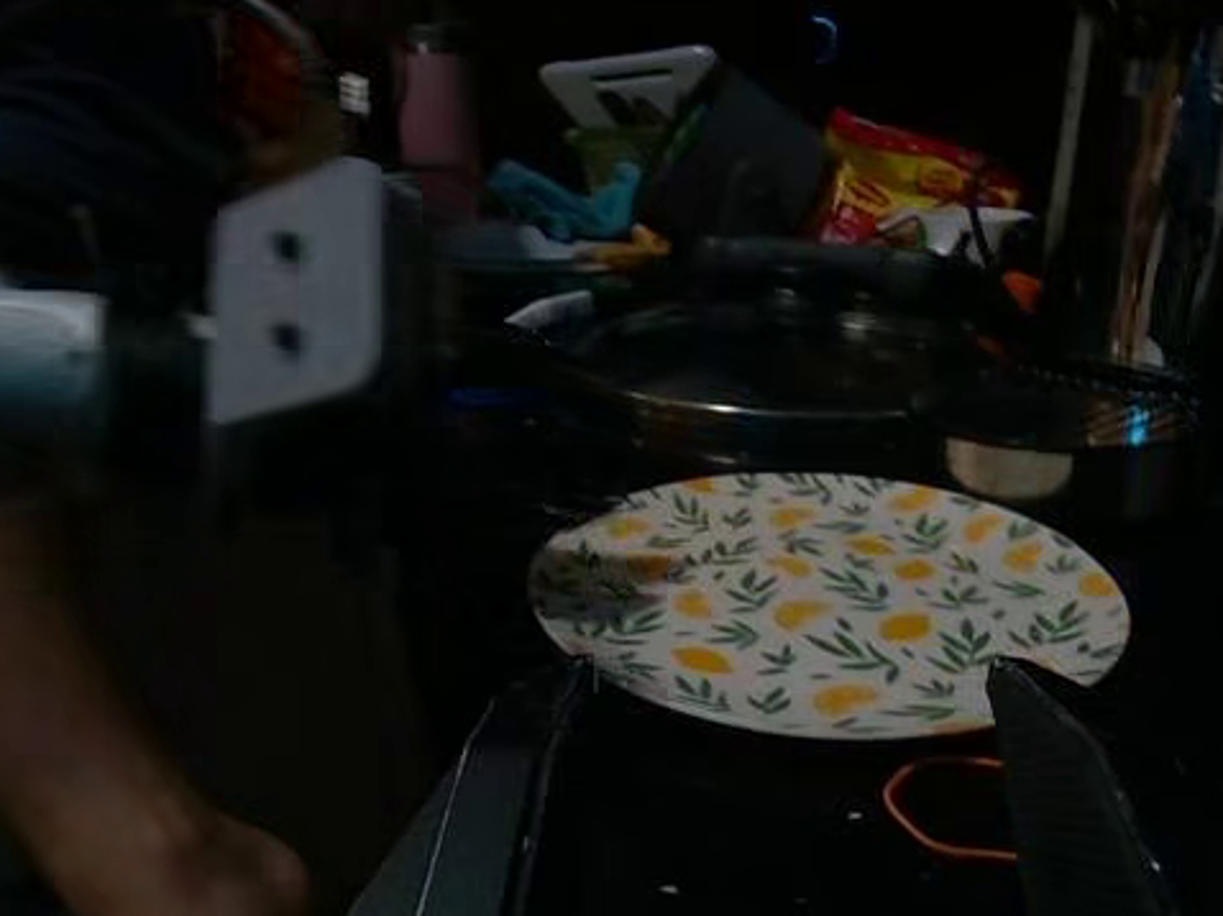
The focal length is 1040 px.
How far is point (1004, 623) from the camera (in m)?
0.32
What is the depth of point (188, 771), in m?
0.46
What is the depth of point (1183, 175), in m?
0.42
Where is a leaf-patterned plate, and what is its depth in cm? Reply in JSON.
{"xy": [773, 602], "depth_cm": 32.9}
